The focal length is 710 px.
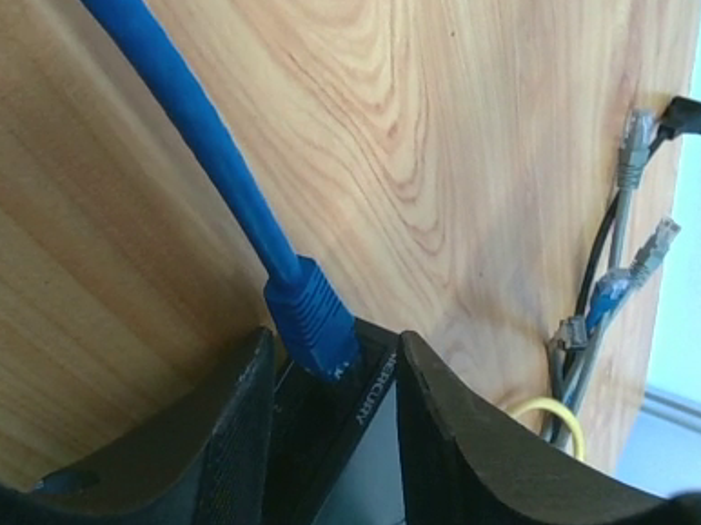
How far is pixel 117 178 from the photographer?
0.105 m

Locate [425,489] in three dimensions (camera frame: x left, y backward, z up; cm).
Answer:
(-1.0, -9.8, -3.1)

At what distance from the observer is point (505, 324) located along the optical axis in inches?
11.82

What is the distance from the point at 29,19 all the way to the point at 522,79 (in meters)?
0.176

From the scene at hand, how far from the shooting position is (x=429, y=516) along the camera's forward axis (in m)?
0.094

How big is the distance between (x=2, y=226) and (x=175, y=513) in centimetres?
4.8

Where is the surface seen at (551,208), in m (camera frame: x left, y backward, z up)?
(-0.086, -0.304, 0.023)

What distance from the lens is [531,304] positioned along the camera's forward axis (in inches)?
12.80

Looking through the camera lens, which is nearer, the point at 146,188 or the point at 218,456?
the point at 218,456

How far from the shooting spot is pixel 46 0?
0.286 ft

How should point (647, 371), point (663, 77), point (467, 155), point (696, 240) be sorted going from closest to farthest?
1. point (467, 155)
2. point (663, 77)
3. point (696, 240)
4. point (647, 371)

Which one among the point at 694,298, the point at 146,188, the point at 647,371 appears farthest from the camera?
the point at 647,371

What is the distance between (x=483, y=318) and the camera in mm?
274

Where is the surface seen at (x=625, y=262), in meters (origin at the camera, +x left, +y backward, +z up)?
(-0.193, -0.500, 0.000)

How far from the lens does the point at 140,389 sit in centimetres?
12.3

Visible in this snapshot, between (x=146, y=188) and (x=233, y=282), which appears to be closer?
(x=146, y=188)

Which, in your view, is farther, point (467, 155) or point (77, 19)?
point (467, 155)

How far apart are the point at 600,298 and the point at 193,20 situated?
31.1 cm

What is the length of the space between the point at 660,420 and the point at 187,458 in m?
0.982

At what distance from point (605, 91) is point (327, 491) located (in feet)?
0.817

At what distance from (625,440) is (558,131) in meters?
0.749

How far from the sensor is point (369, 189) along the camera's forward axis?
0.556ft

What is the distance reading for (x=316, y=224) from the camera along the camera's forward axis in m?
0.155
